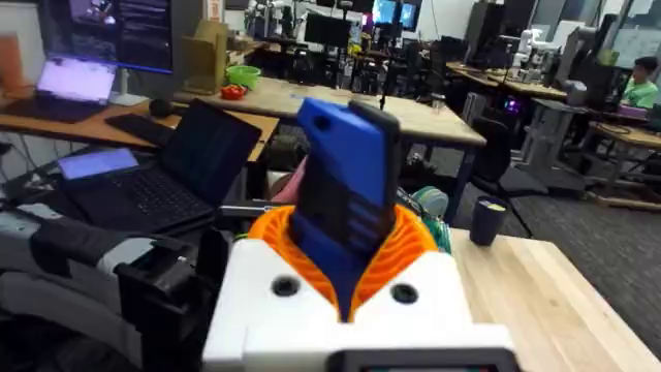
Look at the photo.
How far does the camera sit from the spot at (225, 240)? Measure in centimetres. Approximately 31.0 cm.
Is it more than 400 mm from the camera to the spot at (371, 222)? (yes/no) No.
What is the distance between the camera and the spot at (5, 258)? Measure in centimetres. Approximately 40.4 cm.
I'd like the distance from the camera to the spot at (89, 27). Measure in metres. Approximately 1.577 m.
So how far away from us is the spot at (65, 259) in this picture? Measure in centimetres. Approximately 37.8 cm.
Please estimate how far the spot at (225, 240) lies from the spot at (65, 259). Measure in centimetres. Approximately 19.5 cm.
